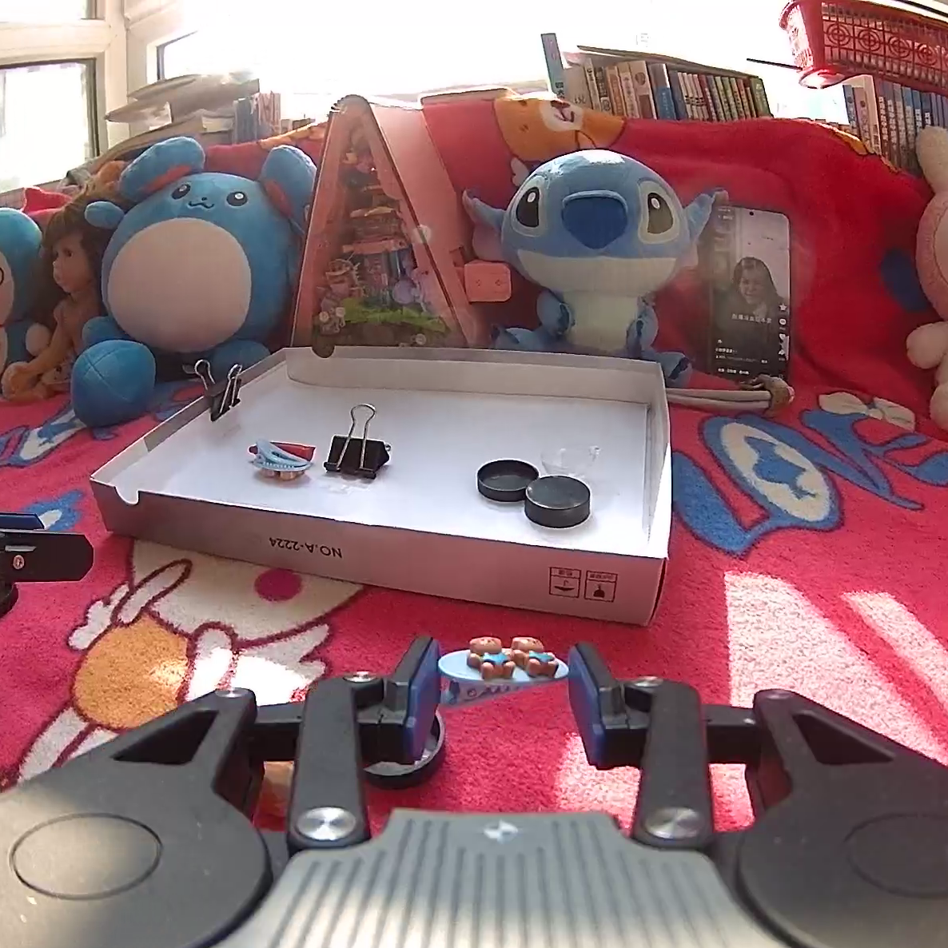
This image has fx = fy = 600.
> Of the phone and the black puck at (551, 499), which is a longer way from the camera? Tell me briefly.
The phone.
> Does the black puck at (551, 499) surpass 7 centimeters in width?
nope
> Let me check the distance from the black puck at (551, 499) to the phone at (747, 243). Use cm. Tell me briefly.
Somewhere around 34.2 centimeters.
